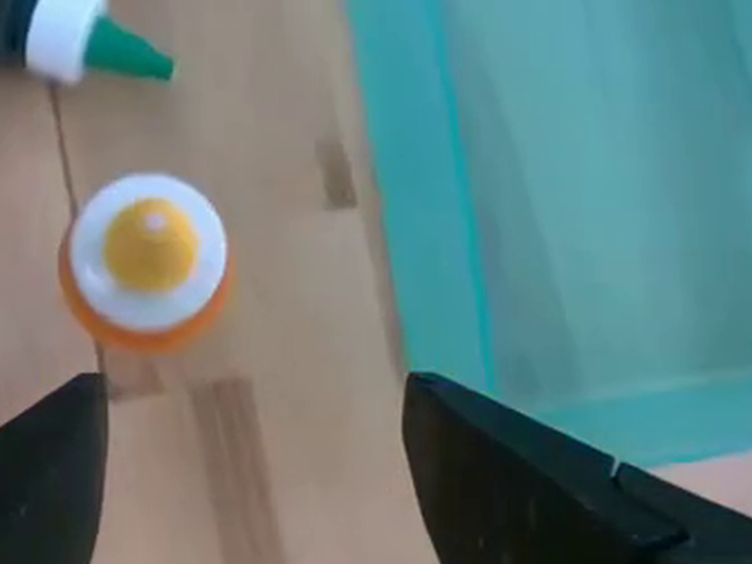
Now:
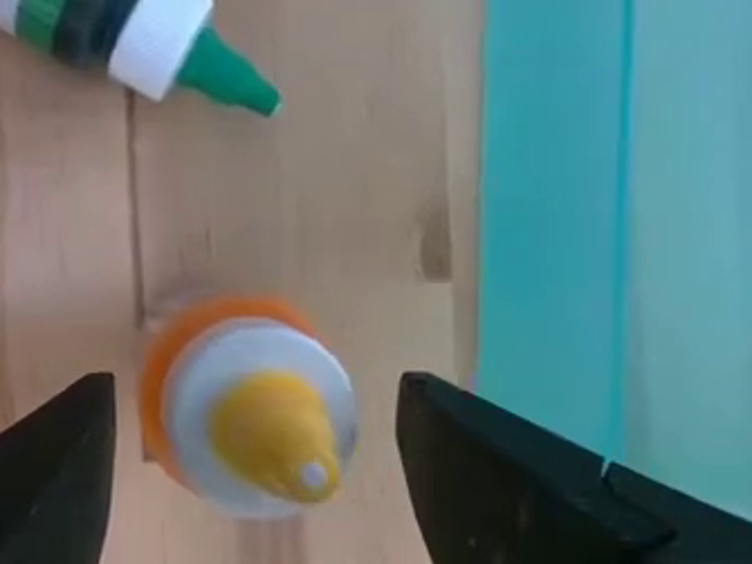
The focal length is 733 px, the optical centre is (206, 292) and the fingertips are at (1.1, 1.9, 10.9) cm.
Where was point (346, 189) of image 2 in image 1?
[251, 140]
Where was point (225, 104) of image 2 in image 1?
[133, 77]
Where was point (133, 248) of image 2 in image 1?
[73, 217]
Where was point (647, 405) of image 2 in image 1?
[556, 298]
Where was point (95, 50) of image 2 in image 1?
[12, 47]
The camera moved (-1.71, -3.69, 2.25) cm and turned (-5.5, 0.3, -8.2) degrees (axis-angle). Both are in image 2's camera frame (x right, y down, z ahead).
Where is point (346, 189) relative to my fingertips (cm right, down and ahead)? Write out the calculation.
Match in image 1: (251, 140)
Lens distortion: small
With the camera's turn undone = (251, 140) rotated by (5.5, -0.3, 8.2) degrees = (275, 73)
Parallax in y = 73 - 189 = -116 px
Pixels from centre = 73 - 292 = -219 px
Depth = (focal length · move down - pixels from centre · move ahead) / parallax = (733 · (-3.69) - (-219) · 2.25) / (-116) = (-2704.77 - (-492.75)) / (-116) = -2212.02 / (-116) = 19.1 cm
Right of the camera = (x - centre x) · depth / focal length = (346 - 206) · 19.1 / 733 = 3.6 cm
Down from the camera = (y - centre y) · depth / focal length = (189 - 292) · 19.1 / 733 = -2.7 cm
From the fingertips = (right, down, depth) - fingertips = (3.6, -2.7, 19.1) - (1.1, 1.9, 10.9) = (2.5, -4.6, 8.2) cm
Would closing now pinch that exact spot? no
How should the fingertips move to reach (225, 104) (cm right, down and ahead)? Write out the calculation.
Match in image 1: (133, 77)
Lens distortion: small
With the camera's turn undone = (133, 77) rotated by (5.5, -0.3, 8.2) degrees = (164, -11)
Parallax in y = -11 - 104 = -115 px
Pixels from centre = -11 - 292 = -303 px
Depth = (focal length · move down - pixels from centre · move ahead) / parallax = (733 · (-3.69) - (-303) · 2.25) / (-115) = (-2704.77 - (-681.75)) / (-115) = -2023.02 / (-115) = 17.6 cm
Right of the camera = (x - centre x) · depth / focal length = (225 - 206) · 17.6 / 733 = 0.5 cm
Down from the camera = (y - centre y) · depth / focal length = (104 - 292) · 17.6 / 733 = -4.5 cm
From the fingertips = (right, down, depth) - fingertips = (0.5, -4.5, 17.6) - (1.1, 1.9, 10.9) = (-0.6, -6.4, 6.7) cm
Would closing now pinch that exact spot? no
